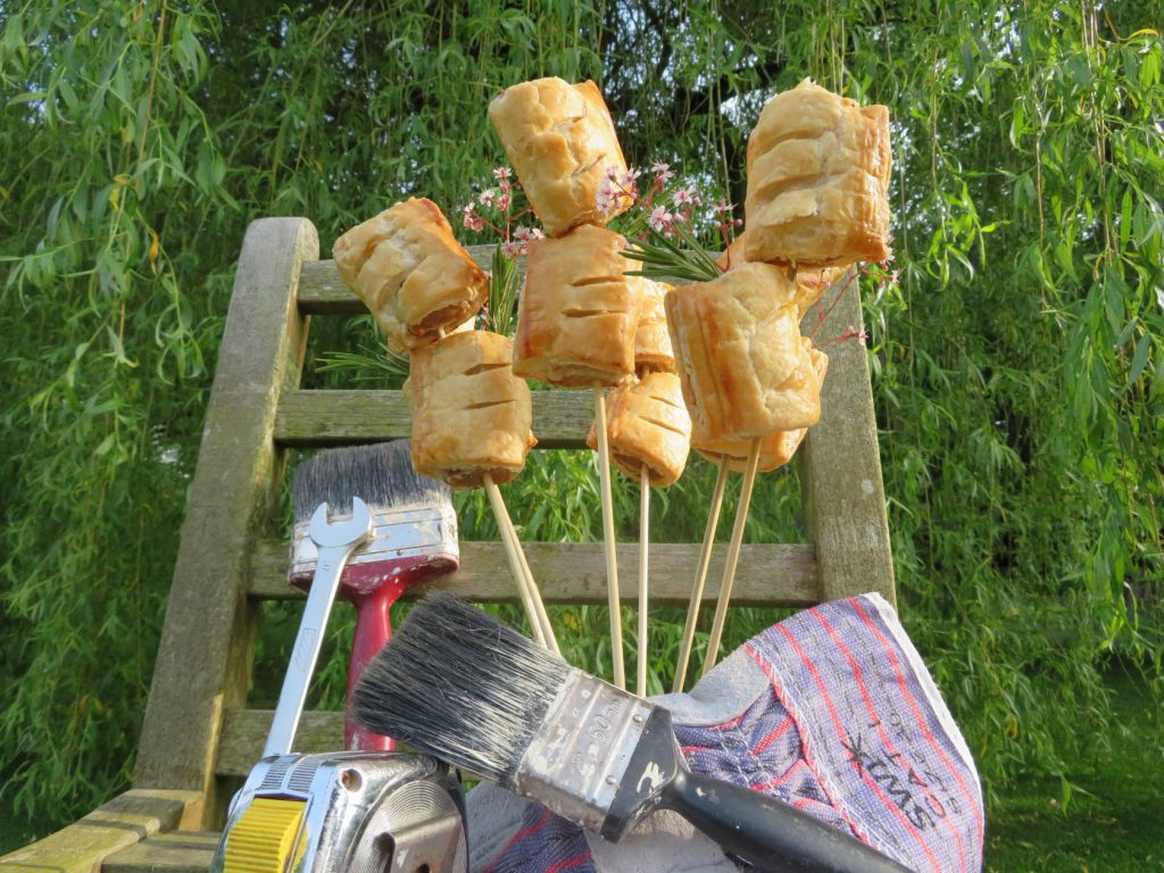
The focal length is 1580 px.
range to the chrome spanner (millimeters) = 649
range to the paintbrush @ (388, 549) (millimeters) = 684
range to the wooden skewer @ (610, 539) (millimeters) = 555
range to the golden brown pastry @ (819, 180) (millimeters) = 519
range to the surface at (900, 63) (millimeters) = 949
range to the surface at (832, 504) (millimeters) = 706
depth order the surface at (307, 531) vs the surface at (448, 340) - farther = surface at (307, 531)
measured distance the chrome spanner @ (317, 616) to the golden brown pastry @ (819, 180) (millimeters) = 277
